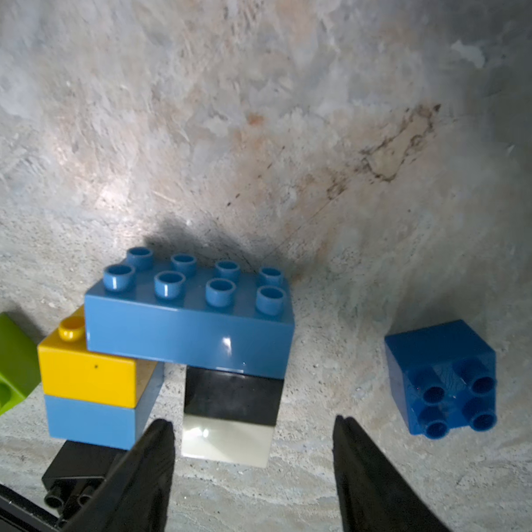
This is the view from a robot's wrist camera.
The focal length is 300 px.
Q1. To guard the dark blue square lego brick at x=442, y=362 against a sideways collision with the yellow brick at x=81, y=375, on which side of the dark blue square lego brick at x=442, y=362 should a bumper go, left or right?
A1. Left

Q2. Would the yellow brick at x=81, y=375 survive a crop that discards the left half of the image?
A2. No

